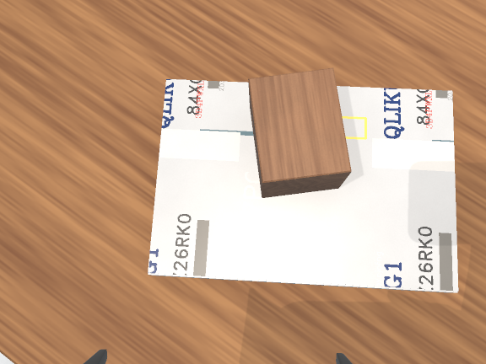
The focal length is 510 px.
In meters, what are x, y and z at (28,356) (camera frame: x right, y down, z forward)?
(-0.138, 0.113, 0.333)

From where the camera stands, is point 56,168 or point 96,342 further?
point 56,168

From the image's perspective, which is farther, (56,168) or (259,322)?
(56,168)

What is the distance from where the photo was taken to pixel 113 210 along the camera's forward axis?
35.1 centimetres

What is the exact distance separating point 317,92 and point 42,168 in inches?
7.81

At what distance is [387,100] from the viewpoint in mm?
340

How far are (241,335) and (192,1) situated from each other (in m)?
0.241

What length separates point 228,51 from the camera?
0.373m

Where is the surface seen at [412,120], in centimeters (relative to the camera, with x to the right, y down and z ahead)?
(11.1, -4.0, 33.6)

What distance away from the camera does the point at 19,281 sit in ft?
1.126

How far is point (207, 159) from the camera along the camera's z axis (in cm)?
33.5

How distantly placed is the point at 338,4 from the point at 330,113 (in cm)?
13.1

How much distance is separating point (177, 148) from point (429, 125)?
0.165 metres

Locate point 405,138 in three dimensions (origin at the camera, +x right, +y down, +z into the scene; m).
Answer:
(0.105, -0.028, 0.334)

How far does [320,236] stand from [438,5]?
19.6 centimetres

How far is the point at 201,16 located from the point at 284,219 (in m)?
0.166

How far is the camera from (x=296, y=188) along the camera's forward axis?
1.014 feet

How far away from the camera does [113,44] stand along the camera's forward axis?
1.237ft

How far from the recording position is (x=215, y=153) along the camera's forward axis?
0.336 m

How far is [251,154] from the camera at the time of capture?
0.335 metres
